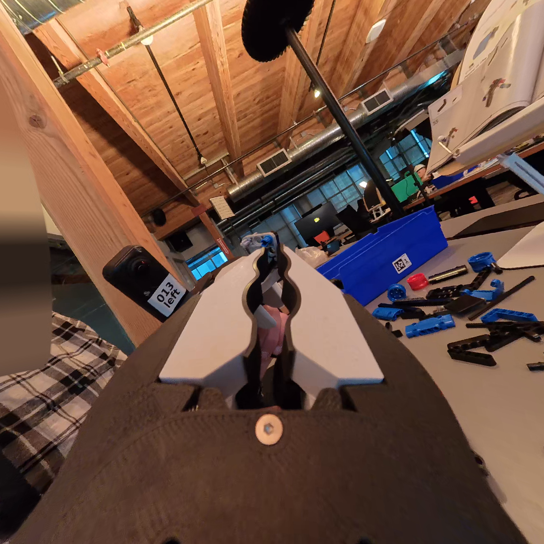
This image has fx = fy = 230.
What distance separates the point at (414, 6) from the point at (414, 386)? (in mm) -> 6100 millimeters
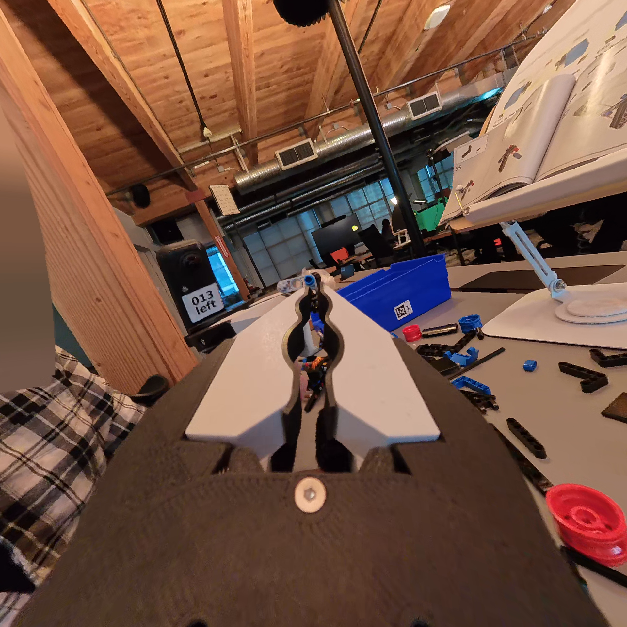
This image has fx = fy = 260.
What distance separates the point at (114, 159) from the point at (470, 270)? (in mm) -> 4867 millimeters
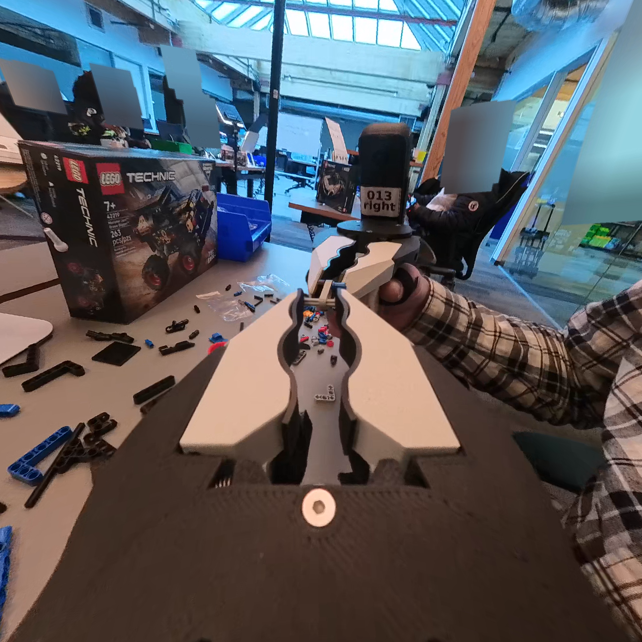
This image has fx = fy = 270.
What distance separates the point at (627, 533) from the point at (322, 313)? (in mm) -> 370 millimeters
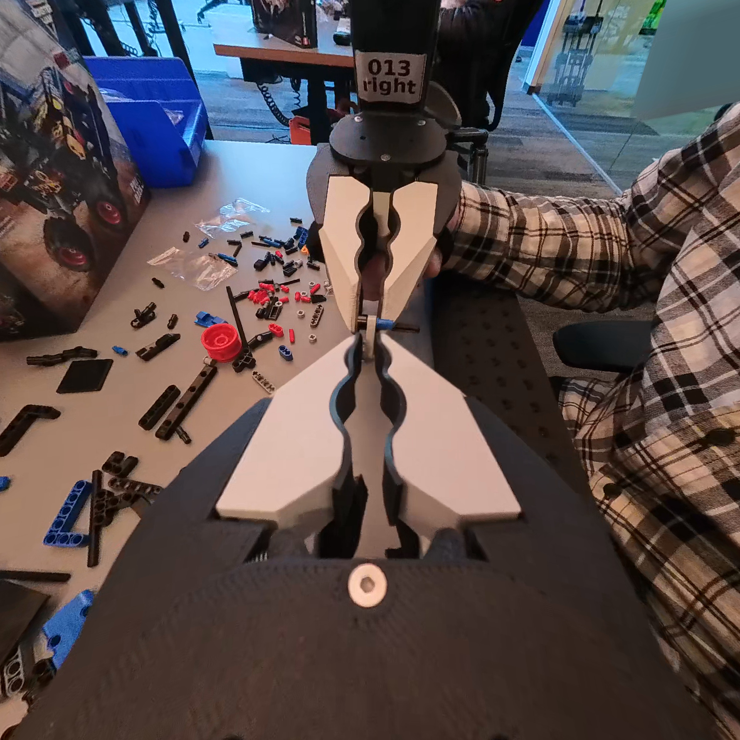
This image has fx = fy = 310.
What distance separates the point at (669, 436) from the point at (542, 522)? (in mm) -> 219 millimeters
